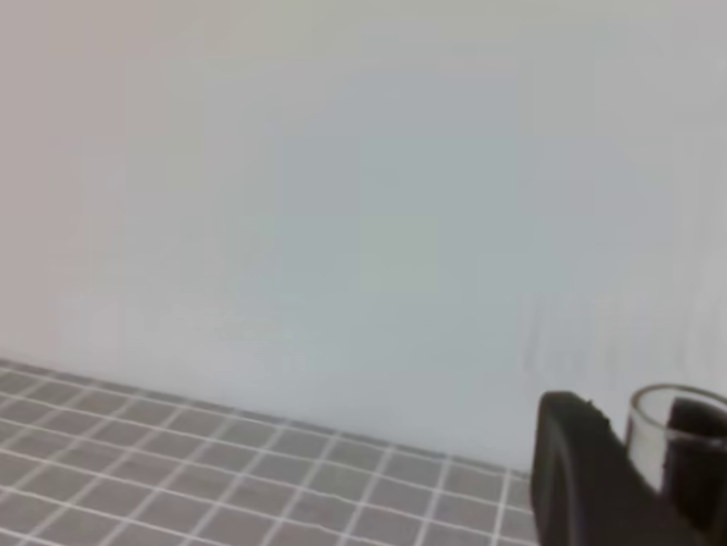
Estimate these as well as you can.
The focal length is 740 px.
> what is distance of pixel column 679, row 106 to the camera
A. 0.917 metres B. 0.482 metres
B
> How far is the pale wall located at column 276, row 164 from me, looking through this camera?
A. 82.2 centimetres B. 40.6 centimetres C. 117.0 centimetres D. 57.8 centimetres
D
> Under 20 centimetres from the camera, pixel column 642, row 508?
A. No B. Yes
B
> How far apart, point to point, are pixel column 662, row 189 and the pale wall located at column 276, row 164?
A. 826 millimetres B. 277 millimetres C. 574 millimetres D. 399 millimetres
B
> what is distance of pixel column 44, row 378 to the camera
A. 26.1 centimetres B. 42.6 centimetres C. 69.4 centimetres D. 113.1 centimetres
C
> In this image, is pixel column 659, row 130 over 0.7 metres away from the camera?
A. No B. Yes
A
